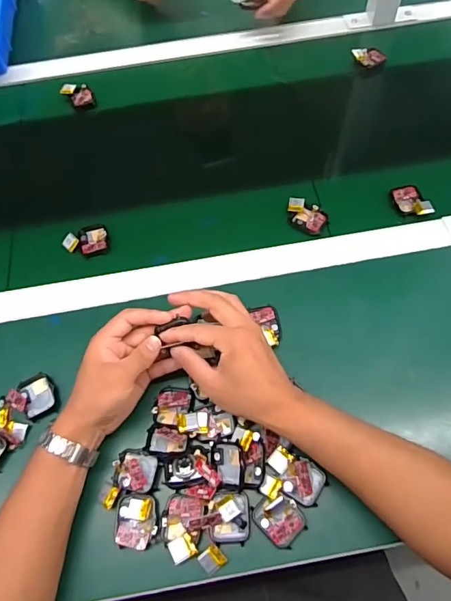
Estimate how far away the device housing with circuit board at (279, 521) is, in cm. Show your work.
Endpoints: (261, 499), (296, 538)
Real size: about 4.9 cm
Apparent size = sqrt((296 - 261)^2 + (538 - 499)^2) = 52 px
Focal length: about 440 px
Depth = focal length * real size / apparent size = 440 * 4.9 / 52 = 41.5 cm
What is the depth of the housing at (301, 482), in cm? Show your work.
Endpoints: (286, 469), (320, 493)
Real size: about 4.0 cm
Apparent size = sqrt((320 - 286)^2 + (493 - 469)^2) = 42 px
Depth = focal length * real size / apparent size = 440 * 4.0 / 42 = 41.9 cm
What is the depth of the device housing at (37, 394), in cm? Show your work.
Endpoints: (29, 378), (47, 414)
Real size: about 4.3 cm
Apparent size = sqrt((47 - 29)^2 + (414 - 378)^2) = 40 px
Depth = focal length * real size / apparent size = 440 * 4.3 / 40 = 47.3 cm
